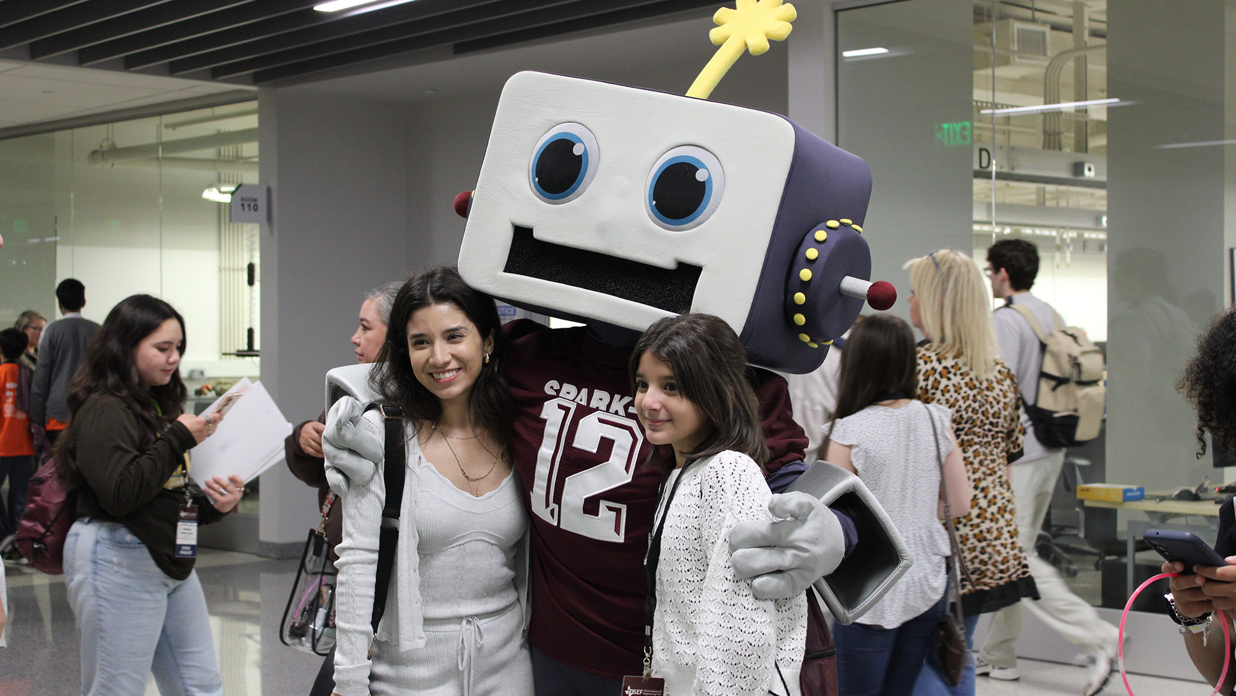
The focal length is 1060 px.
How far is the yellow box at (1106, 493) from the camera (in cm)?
447.7
